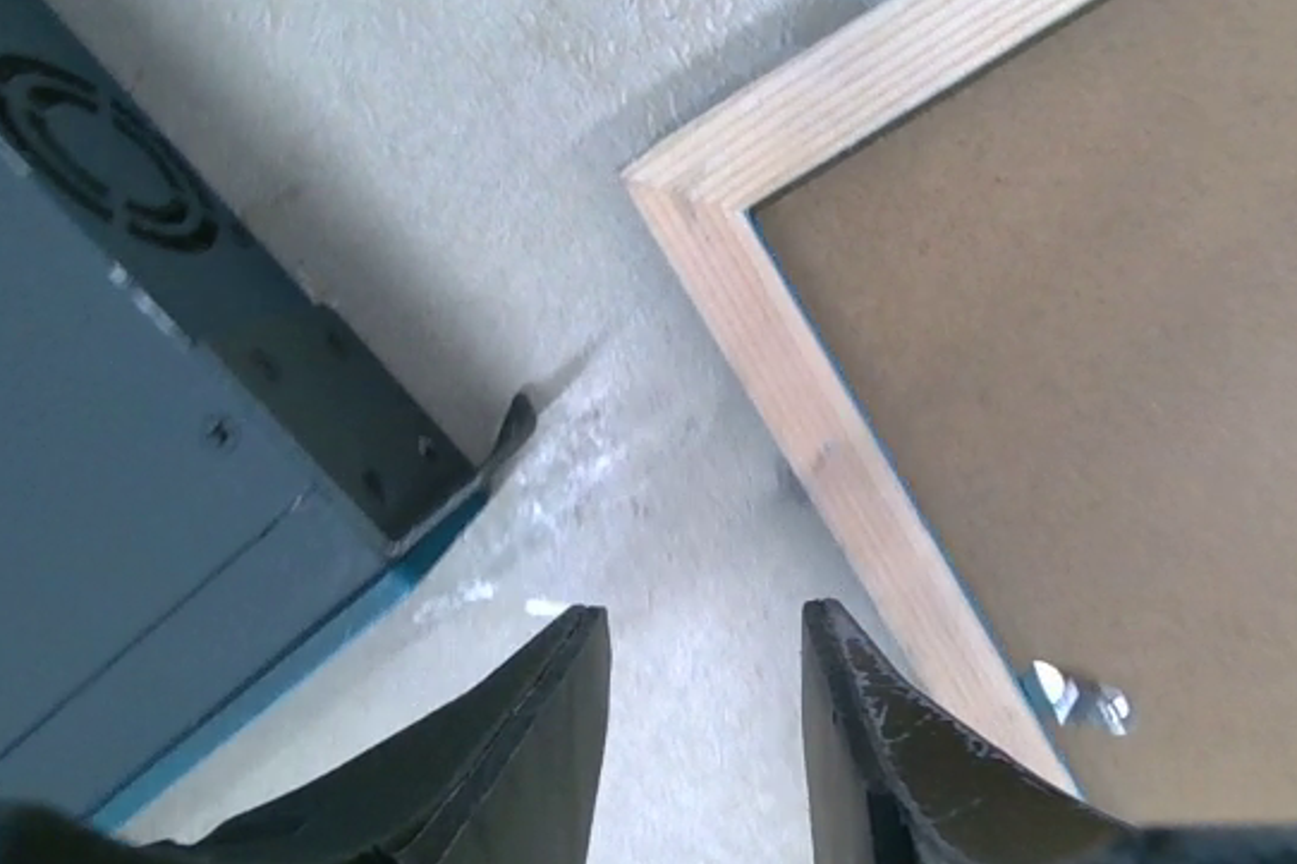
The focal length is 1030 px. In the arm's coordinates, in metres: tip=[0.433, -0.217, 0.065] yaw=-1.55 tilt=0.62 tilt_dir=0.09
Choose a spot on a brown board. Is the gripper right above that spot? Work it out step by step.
Brown board: pixel (1276, 293)
Where the gripper would land: (727, 527)
Gap right in the image ≈ 0.094 m
Gap up in the image ≈ 0.046 m
Image right, in the arm's axes = (cos(yaw), sin(yaw)) = (cos(-1.55), sin(-1.55)) = (0.021, -1.000)
Image up, in the arm's axes = (-sin(yaw), cos(yaw)) = (1.000, 0.021)
Move = gap right · image right + gap up · image up = 0.094 · (0.021, -1.000) + 0.046 · (1.000, 0.021) = (0.048, -0.093) m
Goal = tip + move = (0.433, -0.217) + (0.048, -0.093) = (0.481, -0.310) m
Distance to move = √(0.048² + (-0.093)²) = 0.105 m
Lined up (within 0.02 m)? 0.105 ≥ 0.02, so no
